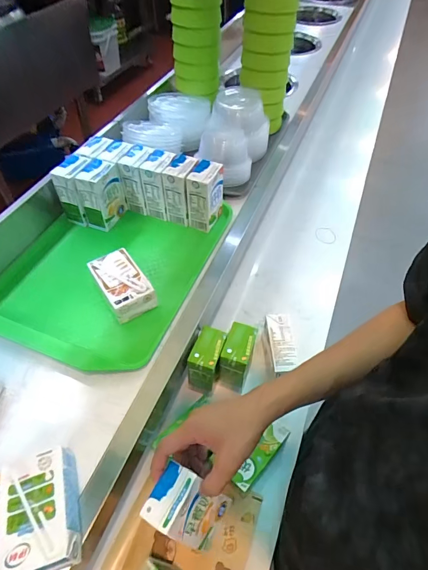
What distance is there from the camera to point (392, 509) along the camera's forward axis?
23.8 centimetres

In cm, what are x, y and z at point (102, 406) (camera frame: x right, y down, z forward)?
(-14.6, 15.9, 47.3)

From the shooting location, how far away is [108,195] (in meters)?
0.639

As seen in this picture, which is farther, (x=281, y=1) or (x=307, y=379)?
(x=281, y=1)

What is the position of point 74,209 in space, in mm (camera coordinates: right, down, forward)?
(-252, -137, 653)

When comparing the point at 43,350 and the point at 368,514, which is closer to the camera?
the point at 368,514

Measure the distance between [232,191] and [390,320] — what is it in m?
0.421

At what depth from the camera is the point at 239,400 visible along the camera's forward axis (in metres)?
0.402

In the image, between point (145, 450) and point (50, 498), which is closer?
point (50, 498)

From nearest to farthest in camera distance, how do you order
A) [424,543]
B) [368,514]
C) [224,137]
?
[424,543] < [368,514] < [224,137]

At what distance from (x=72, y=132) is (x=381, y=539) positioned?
87.38 inches

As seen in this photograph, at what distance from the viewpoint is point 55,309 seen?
56.6cm

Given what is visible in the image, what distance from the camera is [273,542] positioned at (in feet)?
1.586

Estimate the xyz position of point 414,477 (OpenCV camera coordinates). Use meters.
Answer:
(0.130, 0.125, 0.235)

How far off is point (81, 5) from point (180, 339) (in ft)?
5.430

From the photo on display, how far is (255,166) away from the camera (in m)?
0.791

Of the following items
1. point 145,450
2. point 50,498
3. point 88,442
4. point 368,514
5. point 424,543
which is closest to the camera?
point 424,543

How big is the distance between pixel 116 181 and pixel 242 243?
0.273 m

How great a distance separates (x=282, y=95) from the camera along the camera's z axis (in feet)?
2.741

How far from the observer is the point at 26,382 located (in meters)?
0.495

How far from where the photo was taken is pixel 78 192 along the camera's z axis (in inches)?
24.30

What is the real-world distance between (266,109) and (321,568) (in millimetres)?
836

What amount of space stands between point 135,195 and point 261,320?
332 mm
